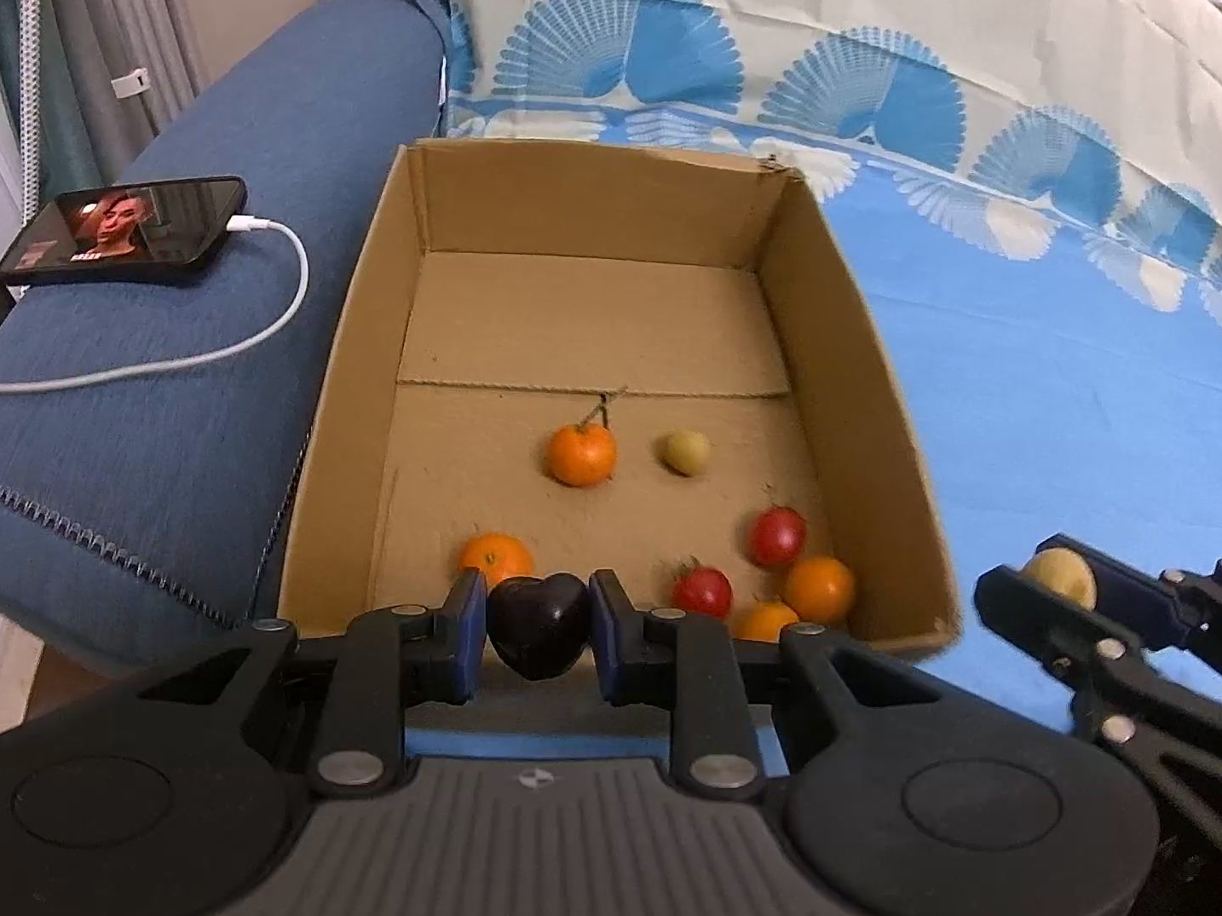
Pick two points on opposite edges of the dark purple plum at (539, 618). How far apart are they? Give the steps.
Actual size ≈ 2.4 cm
Edges: (535, 577), (545, 679)
Size in the image = √((545 - 535)² + (679 - 577)²) = 102 px
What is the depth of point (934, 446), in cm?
42.3
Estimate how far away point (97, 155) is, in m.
0.633
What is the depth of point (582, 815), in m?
0.054
